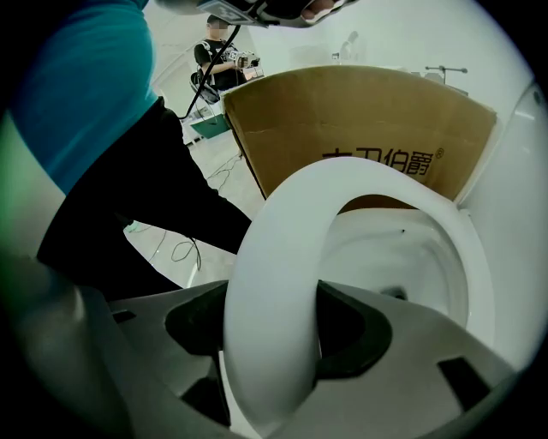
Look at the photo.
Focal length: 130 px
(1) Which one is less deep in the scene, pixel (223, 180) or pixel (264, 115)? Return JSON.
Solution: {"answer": "pixel (264, 115)"}
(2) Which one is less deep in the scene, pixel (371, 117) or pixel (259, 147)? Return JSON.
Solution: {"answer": "pixel (371, 117)"}
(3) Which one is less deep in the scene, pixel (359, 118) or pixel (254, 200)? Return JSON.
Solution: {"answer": "pixel (359, 118)"}
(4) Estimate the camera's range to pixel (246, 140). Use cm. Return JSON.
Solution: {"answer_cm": 33.0}
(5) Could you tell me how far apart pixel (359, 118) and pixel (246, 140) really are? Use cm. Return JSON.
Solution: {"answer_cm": 29.7}
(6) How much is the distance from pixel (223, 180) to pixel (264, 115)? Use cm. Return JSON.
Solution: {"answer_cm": 117.5}
